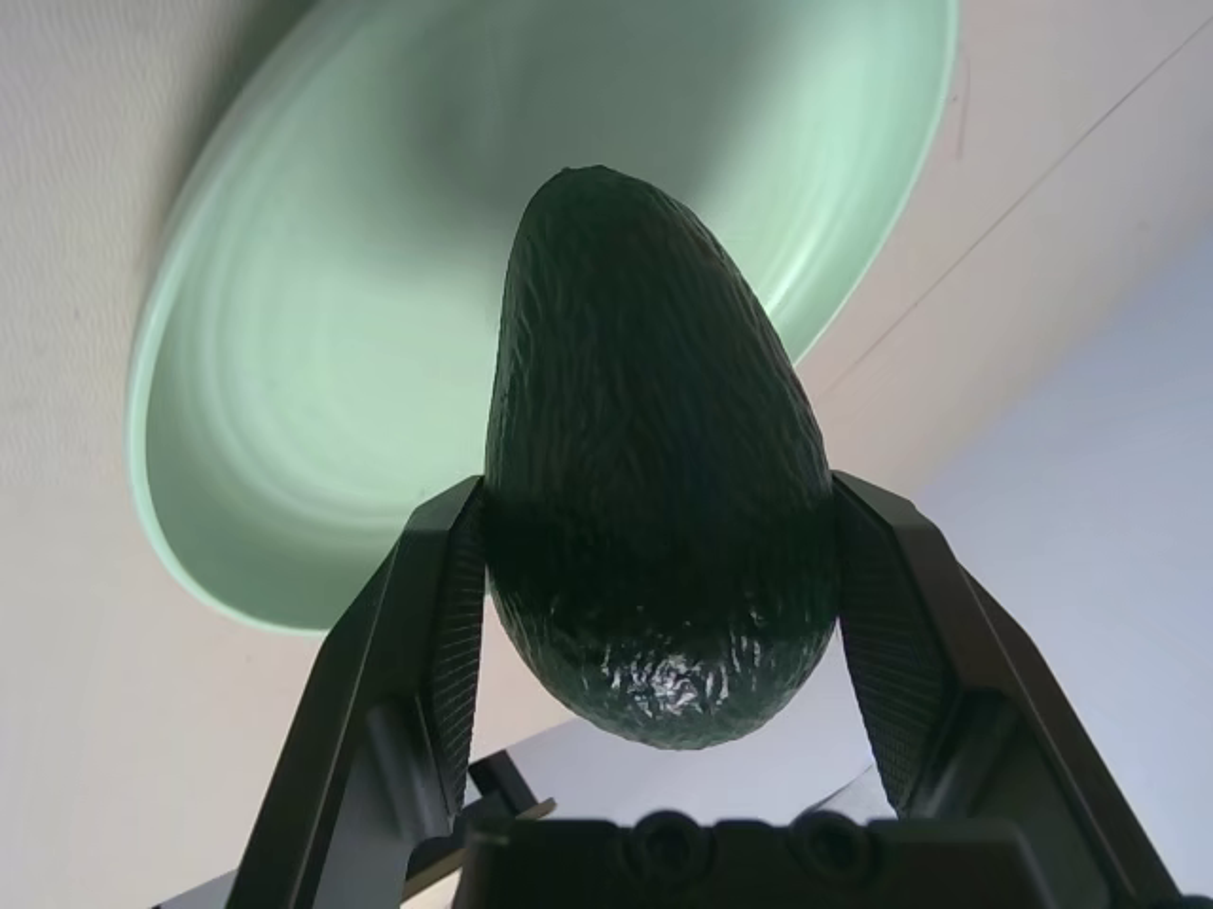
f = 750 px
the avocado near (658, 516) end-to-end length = 0.08 meters
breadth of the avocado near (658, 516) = 0.05 meters
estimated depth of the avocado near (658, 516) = 0.10 meters
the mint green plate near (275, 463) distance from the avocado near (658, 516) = 0.10 meters
